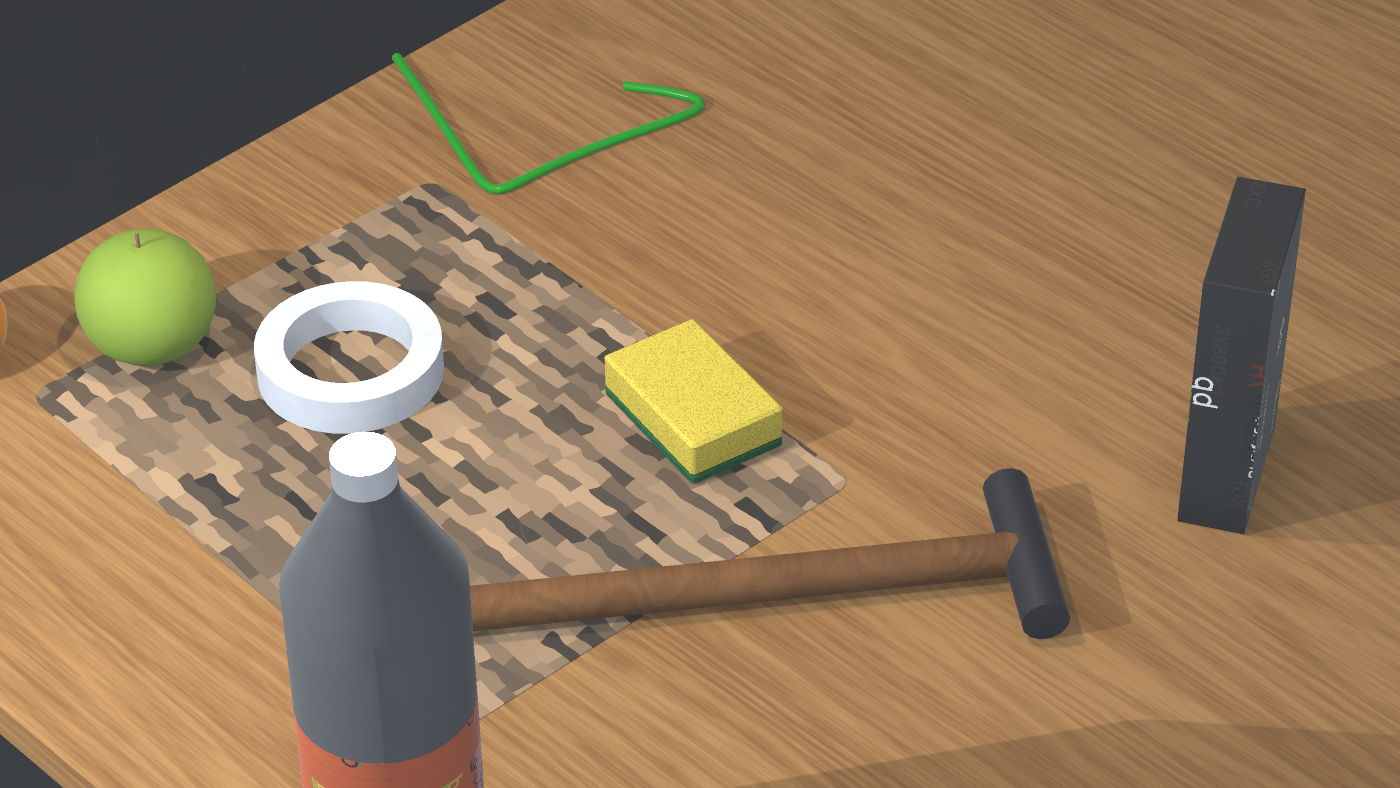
Seen from the camera, pixel <695, 597> lies at a depth of 1.97 metres.
The scene depth at the sponge located at <693, 401> is 2.07 metres.
The depth of pixel <746, 782> is 1.89 metres.
Pixel <1363, 596> appears at a camera distance of 1.99 metres.
In camera coordinates, the hammer located at <808, 574> has a depth of 1.97 metres.
Pixel <760, 450> and pixel <476, 753> differ in depth, and the closer of them is pixel <476, 753>.
Between the sponge located at <693, 401> and the hammer located at <808, 574>, the distance is 0.15 metres.
The segment joining pixel <760, 450> and pixel <1363, 596> has a length of 0.35 metres.
